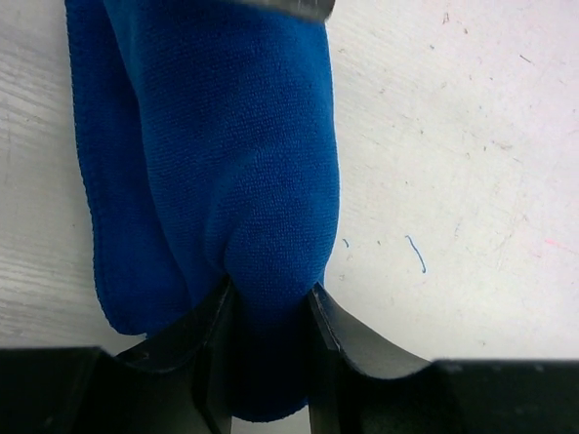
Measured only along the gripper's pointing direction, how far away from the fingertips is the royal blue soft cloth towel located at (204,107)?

1.1 in

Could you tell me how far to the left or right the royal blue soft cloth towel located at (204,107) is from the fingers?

left: 0.8 in

